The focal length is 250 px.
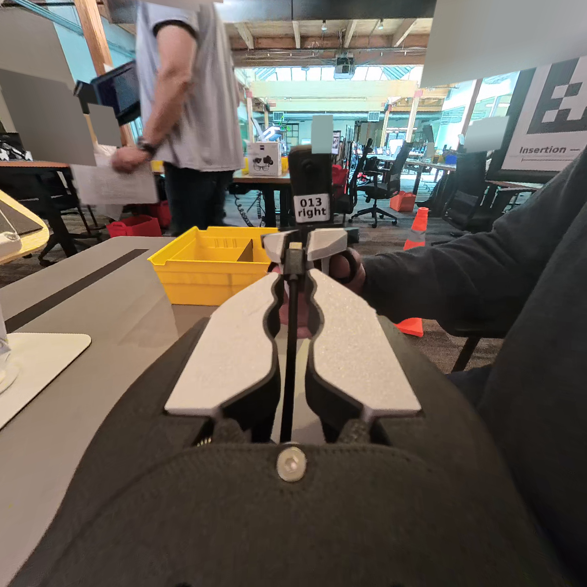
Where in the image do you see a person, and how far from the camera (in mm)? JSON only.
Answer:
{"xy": [190, 95], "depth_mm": 947}

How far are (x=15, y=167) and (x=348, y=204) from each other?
2.710 metres

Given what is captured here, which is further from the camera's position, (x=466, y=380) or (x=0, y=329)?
(x=0, y=329)

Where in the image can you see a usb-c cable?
[290, 349]

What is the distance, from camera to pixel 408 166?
15.046 ft

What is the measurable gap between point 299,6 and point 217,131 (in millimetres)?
3613

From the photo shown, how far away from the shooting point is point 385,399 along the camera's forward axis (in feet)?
0.213

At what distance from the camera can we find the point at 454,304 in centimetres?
34.2

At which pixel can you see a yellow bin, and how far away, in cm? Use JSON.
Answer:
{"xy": [203, 273], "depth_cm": 44.5}

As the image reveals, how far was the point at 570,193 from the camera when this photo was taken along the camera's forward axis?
0.260 metres

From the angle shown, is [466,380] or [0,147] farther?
[0,147]

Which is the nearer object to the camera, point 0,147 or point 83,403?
point 83,403

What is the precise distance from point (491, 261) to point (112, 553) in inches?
16.84

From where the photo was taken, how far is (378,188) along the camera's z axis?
3.252 metres

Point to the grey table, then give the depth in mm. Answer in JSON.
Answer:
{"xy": [95, 301], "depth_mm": 504}

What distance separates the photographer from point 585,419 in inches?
6.67

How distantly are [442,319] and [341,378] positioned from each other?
0.356 metres

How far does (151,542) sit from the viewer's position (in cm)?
4.0

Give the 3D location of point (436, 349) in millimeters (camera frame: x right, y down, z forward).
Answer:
(804, 318, 1388)

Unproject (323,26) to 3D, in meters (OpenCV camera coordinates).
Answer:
(0.604, -5.407, 4.986)

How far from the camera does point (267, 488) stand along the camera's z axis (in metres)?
0.046
